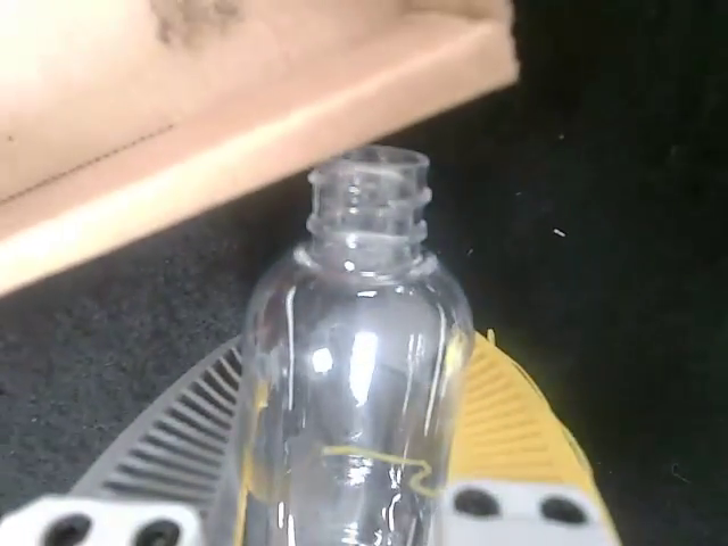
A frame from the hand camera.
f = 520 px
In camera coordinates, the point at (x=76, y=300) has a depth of 131 mm.
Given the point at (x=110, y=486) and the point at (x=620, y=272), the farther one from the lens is the point at (x=620, y=272).
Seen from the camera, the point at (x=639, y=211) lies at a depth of 122 mm.
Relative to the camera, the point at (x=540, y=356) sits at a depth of 136 mm.
